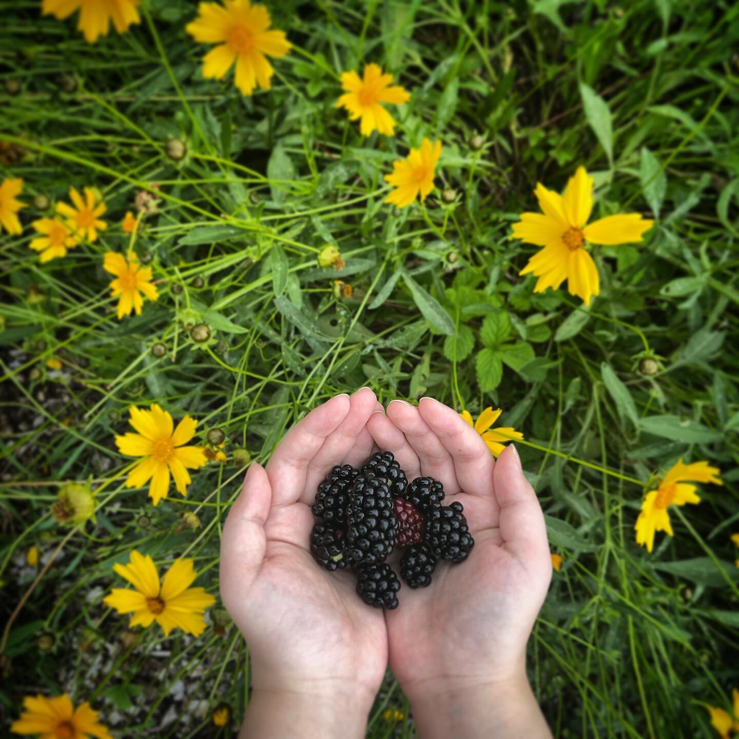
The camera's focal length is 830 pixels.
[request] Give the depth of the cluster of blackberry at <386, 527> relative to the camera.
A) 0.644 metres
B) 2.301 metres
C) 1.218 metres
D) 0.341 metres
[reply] D)
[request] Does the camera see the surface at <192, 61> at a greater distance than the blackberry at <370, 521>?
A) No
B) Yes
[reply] B)
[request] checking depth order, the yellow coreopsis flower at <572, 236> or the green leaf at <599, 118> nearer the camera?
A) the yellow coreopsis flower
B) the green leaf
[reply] A)
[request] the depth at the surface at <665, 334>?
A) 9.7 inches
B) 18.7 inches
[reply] B)
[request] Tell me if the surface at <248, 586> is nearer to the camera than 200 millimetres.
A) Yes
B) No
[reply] B)
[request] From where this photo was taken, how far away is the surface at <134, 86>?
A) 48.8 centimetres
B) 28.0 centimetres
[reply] A)
